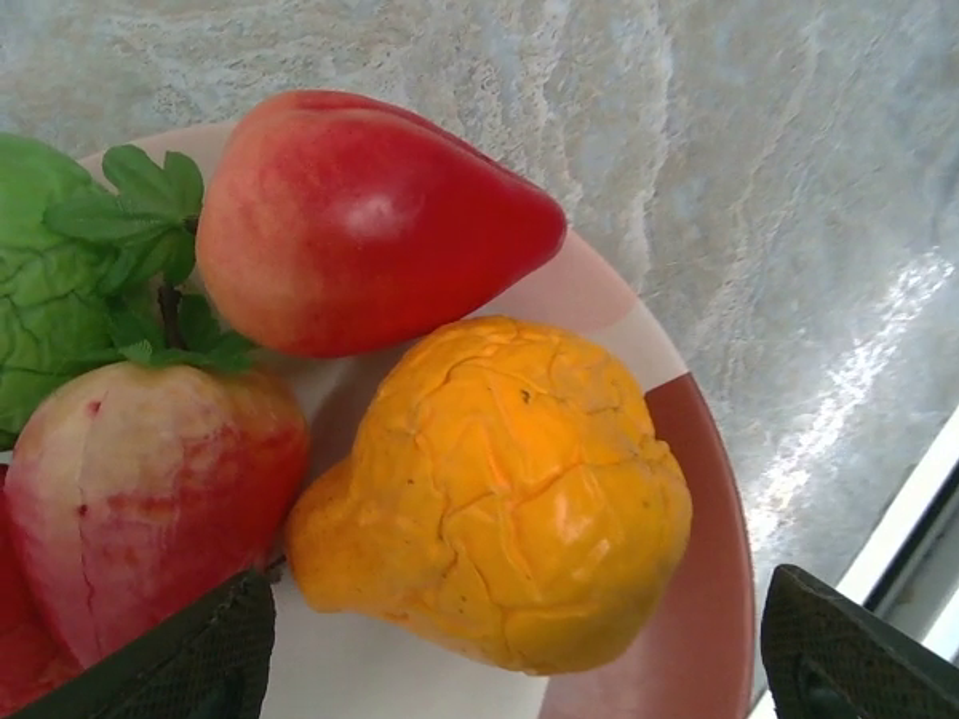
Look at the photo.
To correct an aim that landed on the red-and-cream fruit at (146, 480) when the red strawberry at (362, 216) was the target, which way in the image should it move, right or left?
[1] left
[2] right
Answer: 2
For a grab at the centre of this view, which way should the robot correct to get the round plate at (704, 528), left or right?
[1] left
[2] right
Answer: 2
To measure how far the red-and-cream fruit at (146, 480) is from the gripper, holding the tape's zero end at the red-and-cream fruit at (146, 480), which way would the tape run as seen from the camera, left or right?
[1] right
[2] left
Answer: 1
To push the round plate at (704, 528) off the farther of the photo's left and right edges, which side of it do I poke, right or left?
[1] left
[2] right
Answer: 2
